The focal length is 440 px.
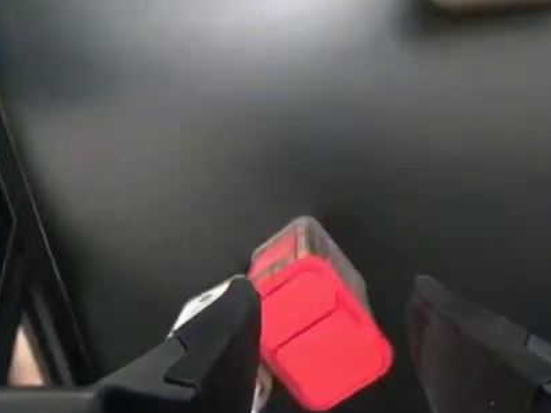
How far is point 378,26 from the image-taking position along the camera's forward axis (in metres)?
0.239

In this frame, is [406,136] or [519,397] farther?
[406,136]

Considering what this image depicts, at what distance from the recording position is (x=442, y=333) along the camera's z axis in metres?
0.081

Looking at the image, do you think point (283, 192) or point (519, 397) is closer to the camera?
point (519, 397)

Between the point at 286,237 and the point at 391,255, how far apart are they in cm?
7.4

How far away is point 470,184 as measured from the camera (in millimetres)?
256

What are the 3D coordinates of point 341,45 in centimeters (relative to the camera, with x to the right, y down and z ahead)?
(3.7, -8.8, 24.1)

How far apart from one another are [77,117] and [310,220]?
145mm

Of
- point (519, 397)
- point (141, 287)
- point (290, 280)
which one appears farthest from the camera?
point (141, 287)

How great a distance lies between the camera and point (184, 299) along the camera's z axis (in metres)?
0.276

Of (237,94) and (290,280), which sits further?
(237,94)

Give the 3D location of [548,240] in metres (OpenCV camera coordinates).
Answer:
(0.169, 0.021, 0.261)

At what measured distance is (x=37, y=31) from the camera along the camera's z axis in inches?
9.56

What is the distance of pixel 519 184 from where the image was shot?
10.03 inches

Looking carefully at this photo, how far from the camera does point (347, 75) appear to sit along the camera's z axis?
24.5 cm

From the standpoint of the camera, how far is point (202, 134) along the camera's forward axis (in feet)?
0.833

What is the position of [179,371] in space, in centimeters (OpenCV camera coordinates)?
(-1.4, 2.3, 6.1)

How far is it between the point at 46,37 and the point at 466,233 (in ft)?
0.866

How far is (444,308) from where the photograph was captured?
0.083 metres

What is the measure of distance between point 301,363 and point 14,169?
195 mm

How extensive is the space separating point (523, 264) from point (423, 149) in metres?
0.099

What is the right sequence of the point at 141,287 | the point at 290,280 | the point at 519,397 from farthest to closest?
the point at 141,287, the point at 290,280, the point at 519,397

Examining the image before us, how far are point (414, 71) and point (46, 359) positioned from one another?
27.5 centimetres
